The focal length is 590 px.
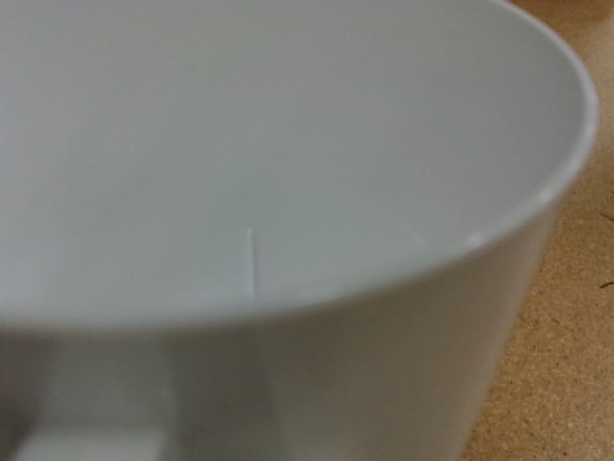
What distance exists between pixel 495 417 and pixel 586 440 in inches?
1.52

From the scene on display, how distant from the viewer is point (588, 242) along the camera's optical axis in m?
0.359

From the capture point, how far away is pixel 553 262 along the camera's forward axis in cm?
34.5

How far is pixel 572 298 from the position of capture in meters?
0.324

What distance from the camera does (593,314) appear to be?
1.034ft

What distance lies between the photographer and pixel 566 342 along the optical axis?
30.0 cm

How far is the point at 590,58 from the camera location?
559mm

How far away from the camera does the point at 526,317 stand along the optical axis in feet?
1.022

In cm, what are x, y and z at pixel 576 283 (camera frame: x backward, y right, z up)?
(-33.2, 14.6, -3.0)

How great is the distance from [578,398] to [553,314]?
52mm

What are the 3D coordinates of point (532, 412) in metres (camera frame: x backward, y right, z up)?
(-0.269, 0.098, -0.083)

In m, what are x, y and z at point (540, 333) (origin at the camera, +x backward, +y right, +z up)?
(-0.304, 0.115, -0.053)

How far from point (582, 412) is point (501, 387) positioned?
36mm

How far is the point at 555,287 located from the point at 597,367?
0.054 metres

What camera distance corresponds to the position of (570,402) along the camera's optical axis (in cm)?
27.4

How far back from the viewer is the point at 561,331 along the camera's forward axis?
0.306 m
